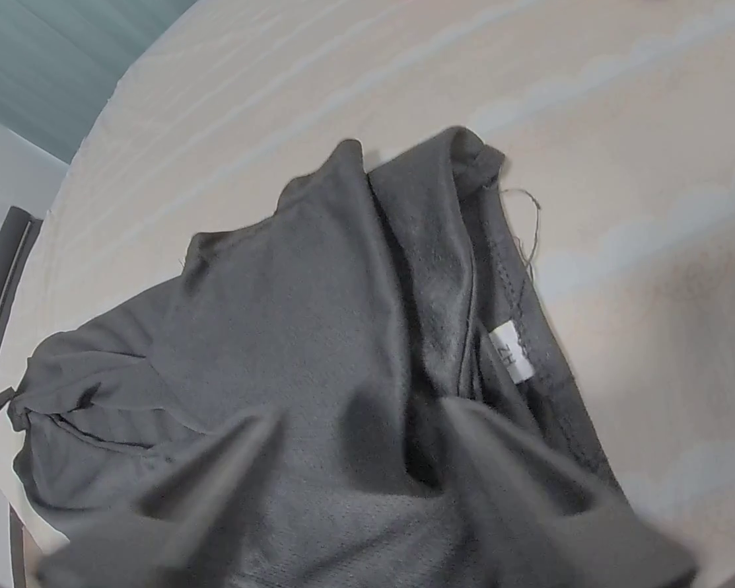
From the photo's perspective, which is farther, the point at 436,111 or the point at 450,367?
the point at 436,111

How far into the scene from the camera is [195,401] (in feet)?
0.442

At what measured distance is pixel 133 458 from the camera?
0.541 feet

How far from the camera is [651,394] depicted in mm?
87

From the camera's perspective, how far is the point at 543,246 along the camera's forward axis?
0.116m

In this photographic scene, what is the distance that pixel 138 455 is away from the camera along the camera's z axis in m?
0.158

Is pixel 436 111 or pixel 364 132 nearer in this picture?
pixel 436 111

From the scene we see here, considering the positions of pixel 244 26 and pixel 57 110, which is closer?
pixel 244 26

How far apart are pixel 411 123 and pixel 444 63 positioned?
4.4 cm

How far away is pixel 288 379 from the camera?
0.136 m

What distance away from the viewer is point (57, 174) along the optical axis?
1731 mm

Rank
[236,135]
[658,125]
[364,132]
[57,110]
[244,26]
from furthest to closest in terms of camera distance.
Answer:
[57,110], [244,26], [236,135], [364,132], [658,125]

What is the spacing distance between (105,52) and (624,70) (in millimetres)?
2059

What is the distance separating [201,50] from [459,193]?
56.1 cm

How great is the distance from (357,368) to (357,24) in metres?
0.256

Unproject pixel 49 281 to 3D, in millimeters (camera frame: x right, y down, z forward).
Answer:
(-566, 3, 474)

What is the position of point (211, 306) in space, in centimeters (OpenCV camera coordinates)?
(-8.6, 0.9, 18.1)

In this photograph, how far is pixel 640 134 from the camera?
10.3 centimetres

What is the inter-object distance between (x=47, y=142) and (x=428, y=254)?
2.754 metres

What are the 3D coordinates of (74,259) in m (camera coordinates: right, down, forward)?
(-0.443, -0.035, 0.417)

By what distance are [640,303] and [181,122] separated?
448 mm

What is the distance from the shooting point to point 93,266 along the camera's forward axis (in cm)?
35.4

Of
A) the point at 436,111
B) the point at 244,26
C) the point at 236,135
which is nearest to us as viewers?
the point at 436,111
